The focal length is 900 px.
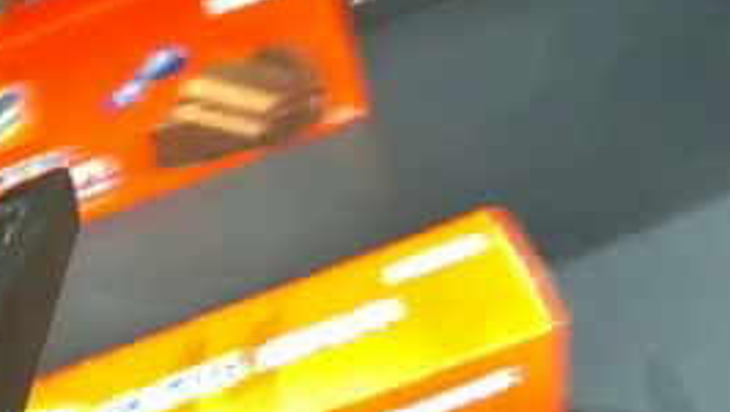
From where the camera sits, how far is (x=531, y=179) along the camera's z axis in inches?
14.69

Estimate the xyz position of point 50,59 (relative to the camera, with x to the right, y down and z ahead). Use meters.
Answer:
(-0.120, -0.056, 0.344)

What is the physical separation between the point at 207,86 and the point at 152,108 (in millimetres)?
25

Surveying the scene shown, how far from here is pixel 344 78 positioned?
1.309ft

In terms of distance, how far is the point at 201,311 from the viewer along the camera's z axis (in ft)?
1.188

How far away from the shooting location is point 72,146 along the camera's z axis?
0.375 meters

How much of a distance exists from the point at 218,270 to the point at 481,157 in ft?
0.398

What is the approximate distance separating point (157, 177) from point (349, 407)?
21.5 cm

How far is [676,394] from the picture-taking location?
302mm

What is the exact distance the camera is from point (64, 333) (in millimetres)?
368

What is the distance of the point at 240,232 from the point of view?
0.385 m

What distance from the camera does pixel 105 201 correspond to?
401 mm

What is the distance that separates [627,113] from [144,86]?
0.663 ft

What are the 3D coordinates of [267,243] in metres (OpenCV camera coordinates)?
(-0.042, 0.016, 0.379)

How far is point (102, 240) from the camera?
1.300 feet

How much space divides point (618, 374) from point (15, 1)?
262 mm

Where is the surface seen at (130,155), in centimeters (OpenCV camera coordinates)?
(-10.2, -2.2, 38.8)
